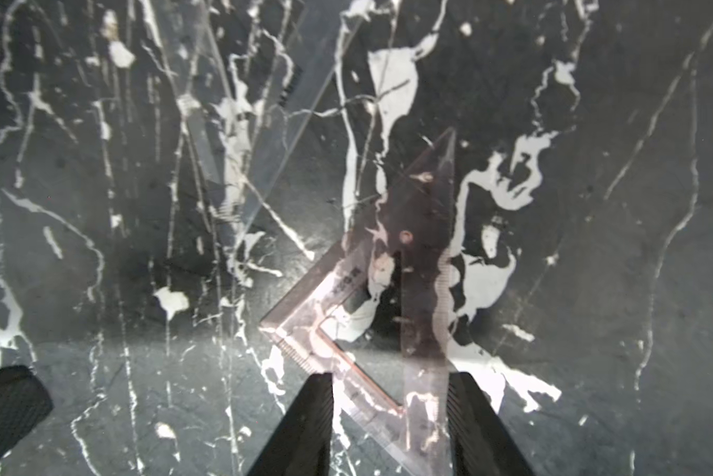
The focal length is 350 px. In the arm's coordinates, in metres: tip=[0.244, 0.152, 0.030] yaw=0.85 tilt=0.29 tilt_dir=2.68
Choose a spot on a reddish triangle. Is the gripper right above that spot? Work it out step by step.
Reddish triangle: pixel (421, 262)
Going straight down, the gripper lands at: (412, 341)
Error right in the image ≈ 0.002 m
Error up in the image ≈ 0.026 m
Image right, in the arm's axes = (cos(yaw), sin(yaw)) = (cos(0.85), sin(0.85)) = (0.660, 0.751)
Image up, in the arm's axes = (-sin(yaw), cos(yaw)) = (-0.751, 0.660)
Move = error right · image right + error up · image up = 0.002 · (0.660, 0.751) + 0.026 · (-0.751, 0.660) = (-0.018, 0.019) m
New position = tip + move = (0.244, 0.152) + (-0.018, 0.019) = (0.226, 0.171) m
Distance to move = √((-0.018)² + 0.019²) = 0.026 m
Lined up (within 0.02 m)? 0.026 ≥ 0.02, so no
